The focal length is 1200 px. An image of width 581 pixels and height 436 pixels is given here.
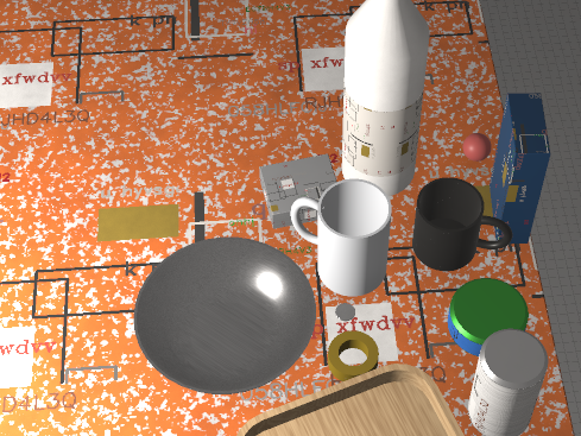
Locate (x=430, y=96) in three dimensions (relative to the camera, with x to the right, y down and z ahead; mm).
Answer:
(176, -153, 1507)

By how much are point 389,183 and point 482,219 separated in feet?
0.442

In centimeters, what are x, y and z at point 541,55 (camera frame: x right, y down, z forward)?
(50.3, -32.7, 239.3)

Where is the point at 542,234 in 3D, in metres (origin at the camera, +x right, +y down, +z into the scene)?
(0.452, 0.030, 2.141)

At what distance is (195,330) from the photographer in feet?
4.306

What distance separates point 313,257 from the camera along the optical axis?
4.495ft

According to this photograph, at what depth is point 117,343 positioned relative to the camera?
1.310m

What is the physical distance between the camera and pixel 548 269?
2098mm

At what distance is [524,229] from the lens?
135.3 cm

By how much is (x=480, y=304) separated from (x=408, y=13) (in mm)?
321

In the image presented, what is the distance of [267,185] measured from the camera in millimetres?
1393

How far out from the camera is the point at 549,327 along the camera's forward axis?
1311 millimetres

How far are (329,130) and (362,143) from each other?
0.459 feet

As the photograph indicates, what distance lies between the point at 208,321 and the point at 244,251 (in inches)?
3.39

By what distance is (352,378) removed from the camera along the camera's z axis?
4.091 feet

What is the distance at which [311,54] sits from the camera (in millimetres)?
1552
